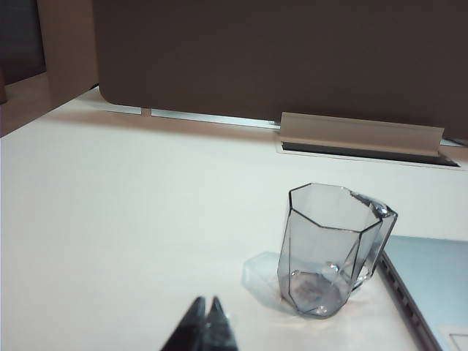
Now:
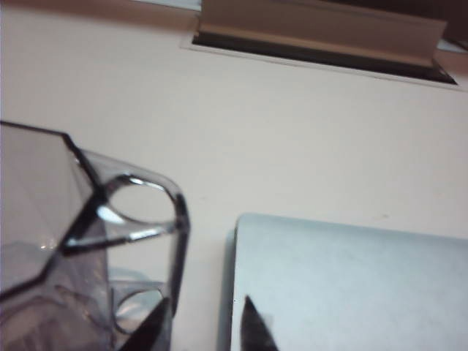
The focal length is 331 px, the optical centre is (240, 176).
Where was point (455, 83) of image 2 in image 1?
[459, 166]
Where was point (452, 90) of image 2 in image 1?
[458, 170]
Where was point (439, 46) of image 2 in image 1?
[441, 143]
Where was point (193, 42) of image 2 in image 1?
[283, 149]
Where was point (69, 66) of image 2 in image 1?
[225, 167]
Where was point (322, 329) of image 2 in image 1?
[440, 277]
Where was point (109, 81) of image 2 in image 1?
[252, 174]
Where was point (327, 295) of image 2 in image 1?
[436, 266]
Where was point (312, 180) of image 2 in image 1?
[397, 223]
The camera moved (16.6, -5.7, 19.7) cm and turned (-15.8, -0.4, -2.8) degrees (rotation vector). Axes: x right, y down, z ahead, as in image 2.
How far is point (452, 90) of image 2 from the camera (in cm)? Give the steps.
Same point in image 1: (458, 170)
Lens distortion: small
Corrected for the turn = (458, 170) rotated by (15.8, 0.4, 2.8) degrees = (472, 87)
Disparity in x = 472 - 452 = 20 px
Pixels from centre = 472 - 240 = 232 px
Depth = (focal length * move right - pixels from centre * move ahead) / disparity = (331 * 16.6 - 232 * 19.7) / 20 = (5494.6 - 4570.4) / 20 = 924.2 / 20 = 46.2 cm
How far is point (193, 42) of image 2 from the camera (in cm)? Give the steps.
Same point in image 1: (283, 149)
Lens distortion: small
Corrected for the turn = (283, 149) rotated by (15.8, 0.4, 2.8) degrees = (292, 55)
Disparity in x = 292 - 193 = 99 px
Pixels from centre = 292 - 240 = 52 px
Depth = (focal length * move right - pixels from centre * move ahead) / disparity = (331 * 16.6 - 52 * 19.7) / 99 = (5494.6 - 1024.4) / 99 = 4470.2 / 99 = 45.2 cm
